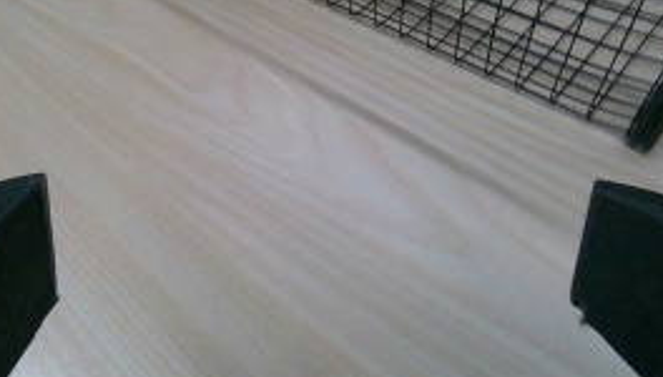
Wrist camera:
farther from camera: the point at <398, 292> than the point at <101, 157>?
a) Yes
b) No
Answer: b
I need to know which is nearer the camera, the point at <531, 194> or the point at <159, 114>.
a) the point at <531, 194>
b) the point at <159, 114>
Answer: a
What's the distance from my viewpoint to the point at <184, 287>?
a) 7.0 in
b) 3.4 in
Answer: a
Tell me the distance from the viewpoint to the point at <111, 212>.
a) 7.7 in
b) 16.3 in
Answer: a
